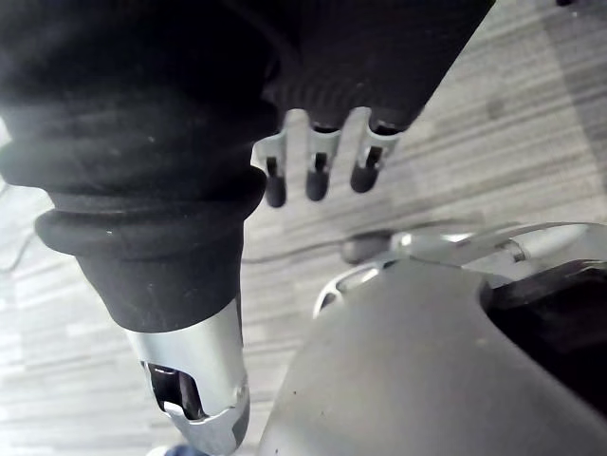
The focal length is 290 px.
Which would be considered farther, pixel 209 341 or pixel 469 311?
pixel 469 311

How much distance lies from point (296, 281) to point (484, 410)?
497mm

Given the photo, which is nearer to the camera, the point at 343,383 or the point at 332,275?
the point at 343,383

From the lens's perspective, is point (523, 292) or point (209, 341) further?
point (523, 292)

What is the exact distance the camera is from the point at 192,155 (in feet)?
0.137

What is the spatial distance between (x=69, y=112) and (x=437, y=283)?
0.134 meters

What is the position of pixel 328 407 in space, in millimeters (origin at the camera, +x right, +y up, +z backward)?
(14, -72, -123)

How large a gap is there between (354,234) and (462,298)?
447mm

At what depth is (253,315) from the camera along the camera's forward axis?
616 mm

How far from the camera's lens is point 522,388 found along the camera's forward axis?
0.099 meters

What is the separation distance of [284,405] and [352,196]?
464mm

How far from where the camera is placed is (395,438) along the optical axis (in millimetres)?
99

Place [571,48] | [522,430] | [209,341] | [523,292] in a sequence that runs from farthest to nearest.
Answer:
[571,48], [523,292], [522,430], [209,341]

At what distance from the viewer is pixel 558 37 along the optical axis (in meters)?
0.475

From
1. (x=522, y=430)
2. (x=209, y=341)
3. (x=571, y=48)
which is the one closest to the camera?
(x=209, y=341)

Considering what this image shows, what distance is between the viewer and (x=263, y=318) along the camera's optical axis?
60.9 cm

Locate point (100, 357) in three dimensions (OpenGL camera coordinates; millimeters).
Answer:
(-512, -309, -747)

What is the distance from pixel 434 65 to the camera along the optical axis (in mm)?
62

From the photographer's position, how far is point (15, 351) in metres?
0.842

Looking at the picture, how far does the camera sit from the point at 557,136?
47.3cm

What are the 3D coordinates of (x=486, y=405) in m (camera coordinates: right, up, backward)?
(0.065, -0.057, -0.098)

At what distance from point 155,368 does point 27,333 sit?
1.102 metres

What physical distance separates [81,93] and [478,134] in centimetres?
60.7
